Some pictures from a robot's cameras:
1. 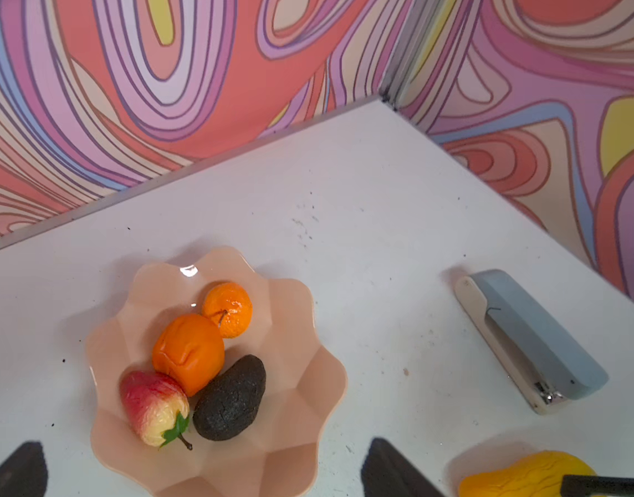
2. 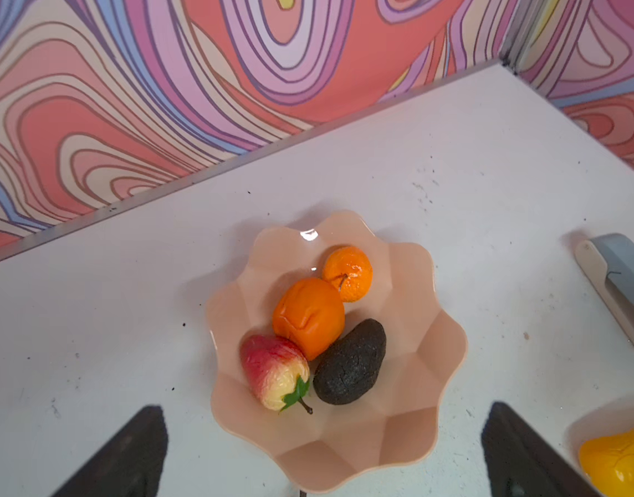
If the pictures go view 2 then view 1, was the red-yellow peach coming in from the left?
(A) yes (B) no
(B)
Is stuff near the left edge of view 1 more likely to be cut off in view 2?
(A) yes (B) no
(B)
